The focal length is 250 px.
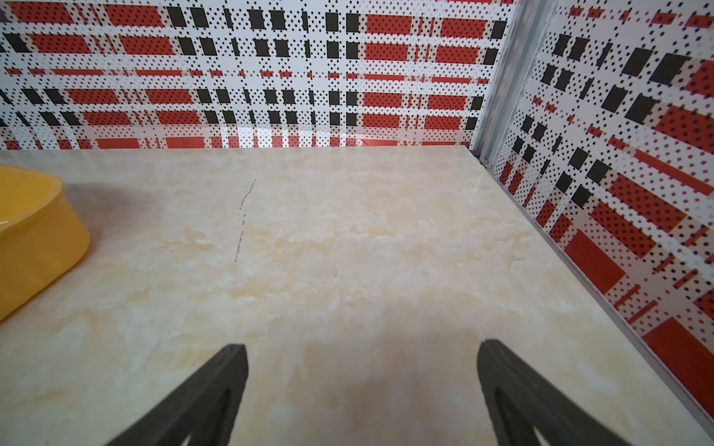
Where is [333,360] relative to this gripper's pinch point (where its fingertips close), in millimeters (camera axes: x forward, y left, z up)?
(100, 20, -52)

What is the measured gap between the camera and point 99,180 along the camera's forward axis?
0.36 metres

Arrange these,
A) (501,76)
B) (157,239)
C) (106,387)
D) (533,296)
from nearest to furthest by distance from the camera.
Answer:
1. (106,387)
2. (533,296)
3. (157,239)
4. (501,76)

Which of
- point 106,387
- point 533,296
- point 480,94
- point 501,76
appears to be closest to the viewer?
point 106,387

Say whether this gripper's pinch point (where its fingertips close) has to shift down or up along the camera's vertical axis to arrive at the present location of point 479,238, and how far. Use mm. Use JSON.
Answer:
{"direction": "up", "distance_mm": 30}

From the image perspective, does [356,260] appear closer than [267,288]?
No

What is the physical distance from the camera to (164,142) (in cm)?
46.2

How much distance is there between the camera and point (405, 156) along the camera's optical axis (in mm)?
457

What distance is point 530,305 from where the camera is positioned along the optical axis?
0.778ft

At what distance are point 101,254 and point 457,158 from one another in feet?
1.68

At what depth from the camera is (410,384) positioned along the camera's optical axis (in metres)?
0.19

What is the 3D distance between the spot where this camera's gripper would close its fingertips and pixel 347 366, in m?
0.11

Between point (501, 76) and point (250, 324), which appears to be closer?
point (250, 324)

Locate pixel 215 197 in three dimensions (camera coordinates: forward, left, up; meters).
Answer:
(0.344, 0.197, 0.029)

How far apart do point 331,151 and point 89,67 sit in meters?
0.39

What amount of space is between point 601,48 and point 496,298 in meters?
0.30

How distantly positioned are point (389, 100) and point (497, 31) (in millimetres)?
192

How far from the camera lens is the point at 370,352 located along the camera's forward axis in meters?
0.20

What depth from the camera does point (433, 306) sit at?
0.766 ft

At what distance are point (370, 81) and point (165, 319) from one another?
0.42 metres

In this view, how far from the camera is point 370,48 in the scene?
0.40 metres

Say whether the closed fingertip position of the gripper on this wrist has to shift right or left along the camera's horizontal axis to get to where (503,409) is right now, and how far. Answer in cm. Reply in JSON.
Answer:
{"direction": "right", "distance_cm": 4.8}

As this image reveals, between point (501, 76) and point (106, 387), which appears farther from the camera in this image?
point (501, 76)

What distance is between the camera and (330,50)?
1.318ft

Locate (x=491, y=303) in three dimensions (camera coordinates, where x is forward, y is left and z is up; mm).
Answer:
(237, -127, -74)

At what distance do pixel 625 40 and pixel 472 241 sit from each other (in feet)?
0.82

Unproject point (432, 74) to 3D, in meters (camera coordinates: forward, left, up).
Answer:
(0.432, -0.128, 0.234)
